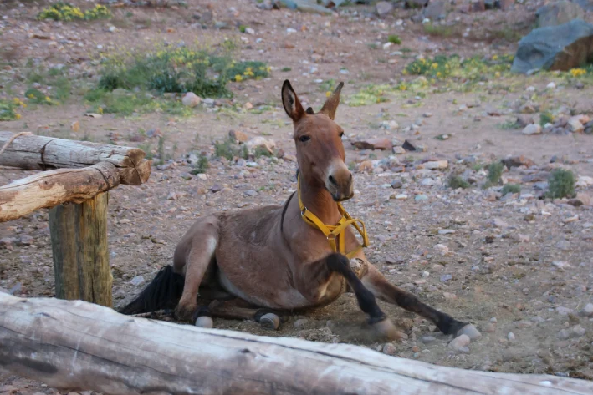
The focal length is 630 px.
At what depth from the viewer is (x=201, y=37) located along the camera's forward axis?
14.0m

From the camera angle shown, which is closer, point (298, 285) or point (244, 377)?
point (244, 377)

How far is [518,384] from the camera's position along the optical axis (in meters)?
1.95

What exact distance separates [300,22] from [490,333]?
43.2 feet

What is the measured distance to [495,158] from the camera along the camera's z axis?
26.1 ft

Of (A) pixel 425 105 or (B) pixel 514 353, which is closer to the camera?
(B) pixel 514 353

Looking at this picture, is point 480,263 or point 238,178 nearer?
point 480,263

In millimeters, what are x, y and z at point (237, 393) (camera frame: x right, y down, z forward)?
(-202, 677, 2190)

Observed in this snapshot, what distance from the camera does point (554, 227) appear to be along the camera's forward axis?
5.64 meters

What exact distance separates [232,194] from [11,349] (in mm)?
4646

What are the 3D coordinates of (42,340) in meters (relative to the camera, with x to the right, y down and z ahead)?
(-1.00, 0.56, 2.51)

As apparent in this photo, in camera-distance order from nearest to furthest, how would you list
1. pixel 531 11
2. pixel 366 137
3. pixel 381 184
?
pixel 381 184 → pixel 366 137 → pixel 531 11

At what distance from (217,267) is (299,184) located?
4.02 feet

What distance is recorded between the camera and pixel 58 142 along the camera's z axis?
15.1 ft

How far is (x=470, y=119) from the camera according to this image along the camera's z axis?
996 cm

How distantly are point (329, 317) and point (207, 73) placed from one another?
8247 mm

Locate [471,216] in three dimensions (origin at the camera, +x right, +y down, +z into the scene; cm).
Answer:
(170, 19, 614)

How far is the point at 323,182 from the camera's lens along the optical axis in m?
4.25

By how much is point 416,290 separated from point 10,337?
3056 millimetres

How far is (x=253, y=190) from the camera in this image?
7.25m

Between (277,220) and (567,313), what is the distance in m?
2.18

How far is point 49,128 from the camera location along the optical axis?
8.97 m

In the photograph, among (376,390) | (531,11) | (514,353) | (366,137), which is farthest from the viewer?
(531,11)
